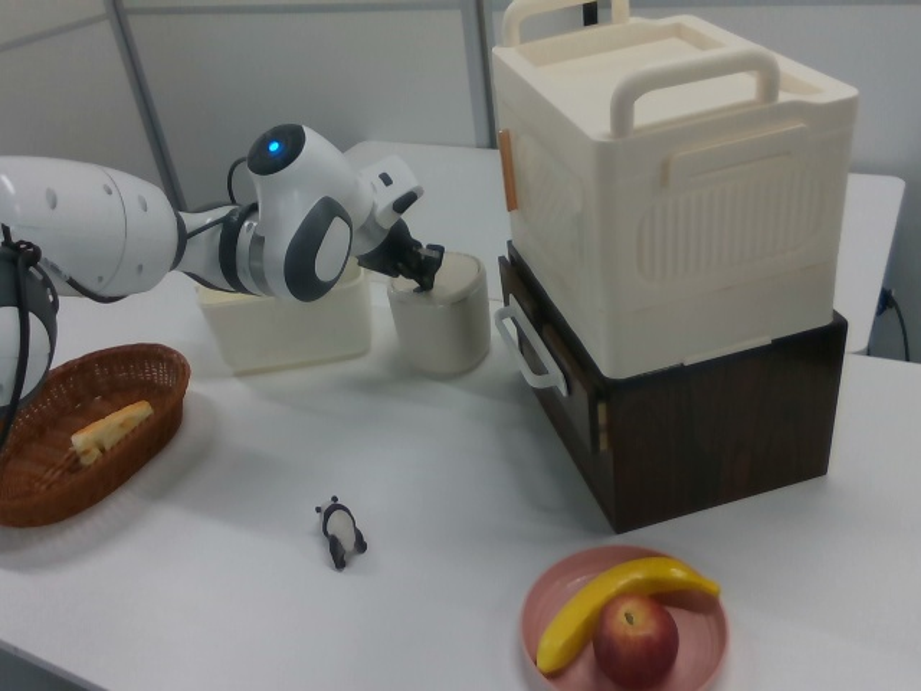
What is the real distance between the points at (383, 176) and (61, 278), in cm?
43.7
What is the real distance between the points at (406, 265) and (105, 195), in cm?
47.7
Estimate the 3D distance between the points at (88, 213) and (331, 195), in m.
0.307
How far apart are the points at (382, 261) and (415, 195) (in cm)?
9.8
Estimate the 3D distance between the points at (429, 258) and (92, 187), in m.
0.494
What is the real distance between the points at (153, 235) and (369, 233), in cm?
32.6
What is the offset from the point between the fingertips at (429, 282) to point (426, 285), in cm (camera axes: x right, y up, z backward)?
-0.3, -0.5, 1.7
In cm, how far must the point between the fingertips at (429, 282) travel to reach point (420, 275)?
5.3
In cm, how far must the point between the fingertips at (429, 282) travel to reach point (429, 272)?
7.3
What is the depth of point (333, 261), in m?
0.924
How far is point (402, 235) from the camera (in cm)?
106.1
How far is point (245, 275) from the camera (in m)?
0.921
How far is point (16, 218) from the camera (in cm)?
62.0
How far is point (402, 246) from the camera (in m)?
1.065
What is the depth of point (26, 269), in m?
0.605
